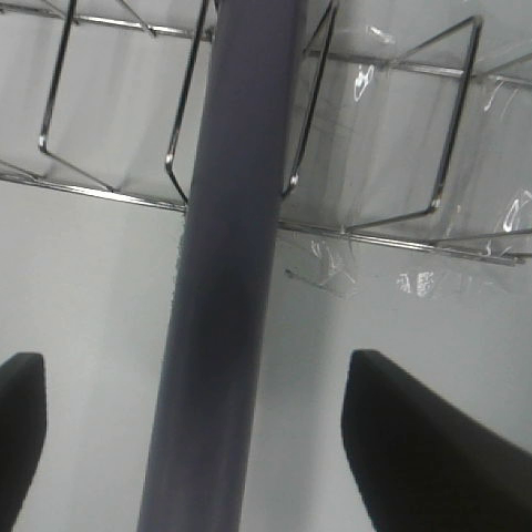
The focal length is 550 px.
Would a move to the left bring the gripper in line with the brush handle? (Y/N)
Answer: N.
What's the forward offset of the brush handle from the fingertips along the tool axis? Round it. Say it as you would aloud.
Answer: Six centimetres.
